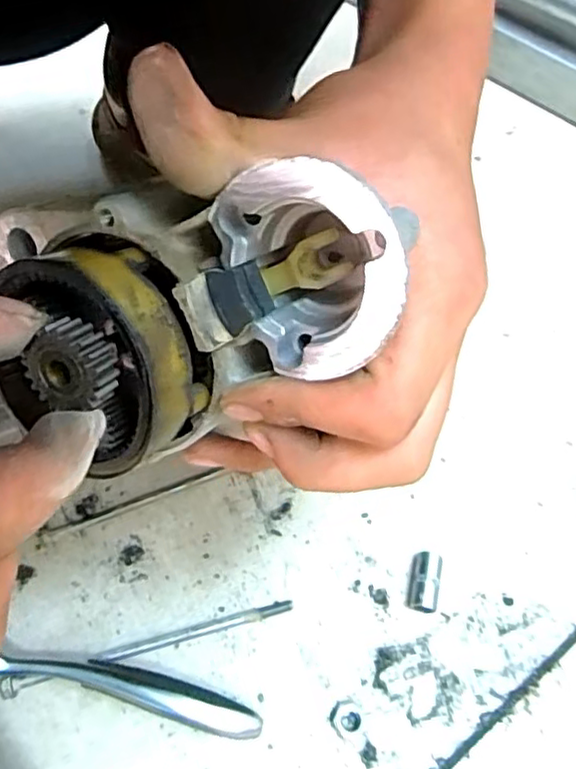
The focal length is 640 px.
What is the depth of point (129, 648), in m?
0.28
